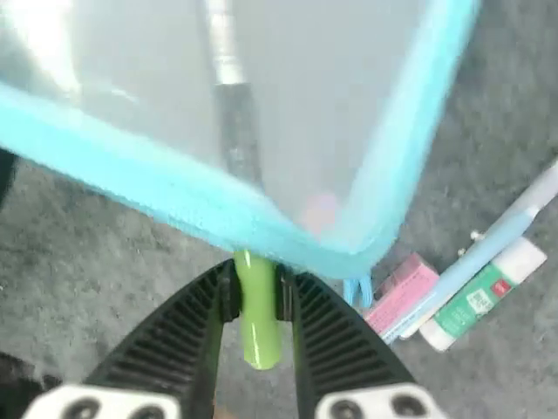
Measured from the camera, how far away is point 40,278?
240mm

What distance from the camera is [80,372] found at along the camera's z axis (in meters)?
0.266

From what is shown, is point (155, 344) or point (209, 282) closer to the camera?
point (155, 344)

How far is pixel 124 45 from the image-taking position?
193 millimetres

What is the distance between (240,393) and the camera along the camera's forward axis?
274 mm

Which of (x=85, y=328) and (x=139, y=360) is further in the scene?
(x=85, y=328)

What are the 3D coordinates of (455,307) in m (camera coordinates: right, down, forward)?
(0.099, 0.058, 0.233)

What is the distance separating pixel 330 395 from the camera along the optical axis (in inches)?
3.13

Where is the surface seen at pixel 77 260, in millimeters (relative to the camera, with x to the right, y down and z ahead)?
(-126, 30, 236)

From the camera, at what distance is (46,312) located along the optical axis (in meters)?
0.249

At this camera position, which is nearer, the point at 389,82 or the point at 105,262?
the point at 389,82

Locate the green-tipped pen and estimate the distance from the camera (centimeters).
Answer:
[256, 336], 12.8 centimeters

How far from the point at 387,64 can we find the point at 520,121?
79 mm

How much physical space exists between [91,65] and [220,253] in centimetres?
12.0

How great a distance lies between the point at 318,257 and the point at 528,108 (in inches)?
6.28

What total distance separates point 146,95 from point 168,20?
38mm

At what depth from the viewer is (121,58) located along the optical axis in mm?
195

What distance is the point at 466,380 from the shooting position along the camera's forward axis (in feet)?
0.887
